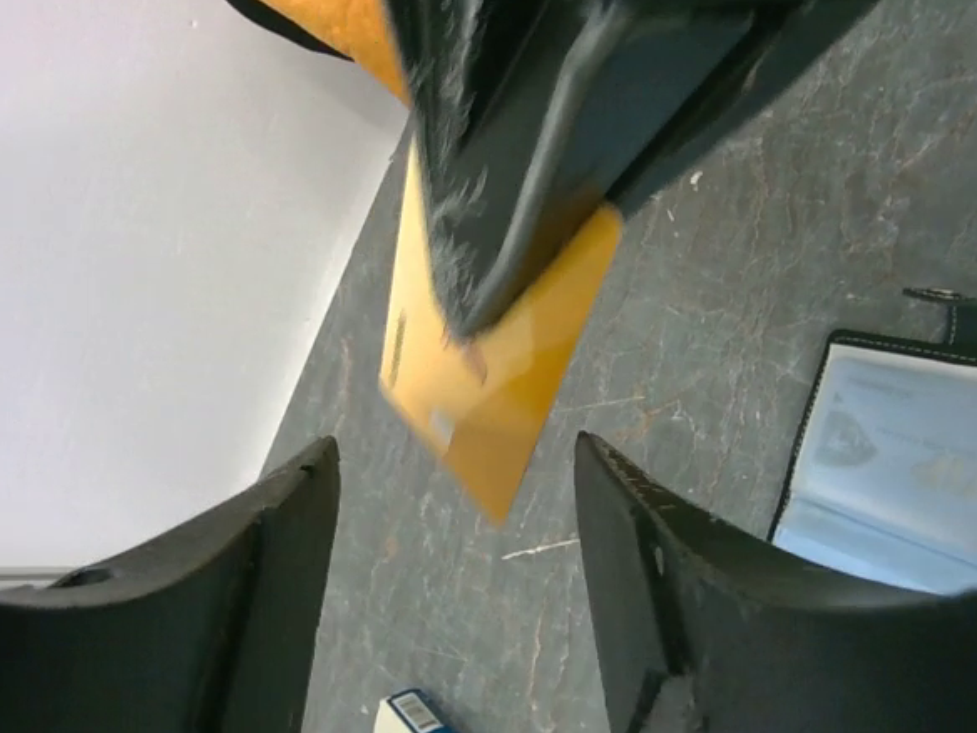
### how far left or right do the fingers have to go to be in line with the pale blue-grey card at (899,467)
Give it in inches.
right by 6.6

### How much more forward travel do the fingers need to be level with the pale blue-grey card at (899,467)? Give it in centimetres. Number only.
5.0

